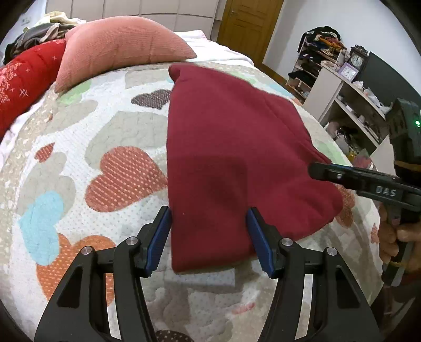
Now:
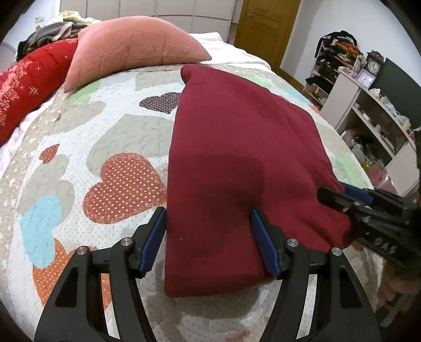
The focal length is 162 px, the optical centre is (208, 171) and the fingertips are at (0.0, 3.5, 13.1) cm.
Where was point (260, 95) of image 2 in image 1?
[244, 91]
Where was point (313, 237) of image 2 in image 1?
[304, 217]
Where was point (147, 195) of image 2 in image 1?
[147, 182]
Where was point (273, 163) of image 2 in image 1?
[263, 155]
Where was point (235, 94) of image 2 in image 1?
[222, 90]
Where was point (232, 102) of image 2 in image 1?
[219, 98]
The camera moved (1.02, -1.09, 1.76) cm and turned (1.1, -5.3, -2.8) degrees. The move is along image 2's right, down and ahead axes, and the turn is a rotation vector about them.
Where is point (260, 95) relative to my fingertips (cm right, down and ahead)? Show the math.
In image 1: (244, 91)
Lens distortion: too large to triangulate
Estimated depth ≈ 16.5 cm
Right of the camera ≈ 6.0 cm
Down from the camera ≈ -8.8 cm
Offset = (right, down, depth) − fingertips = (6.0, -8.8, 16.5) − (0.0, 3.5, 13.1) = (6.0, -12.3, 3.4) cm
Would the fingertips close on that exact spot? no
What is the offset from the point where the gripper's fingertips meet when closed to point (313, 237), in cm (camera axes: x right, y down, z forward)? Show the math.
In image 1: (304, 217)
Lens distortion: too large to triangulate
Estimated depth ≈ 11.2 cm
Right of the camera ≈ 9.3 cm
Down from the camera ≈ 5.8 cm
Offset = (right, down, depth) − fingertips = (9.3, 5.8, 11.2) − (0.0, 3.5, 13.1) = (9.3, 2.3, -1.9) cm
Would the fingertips close on that exact spot? no
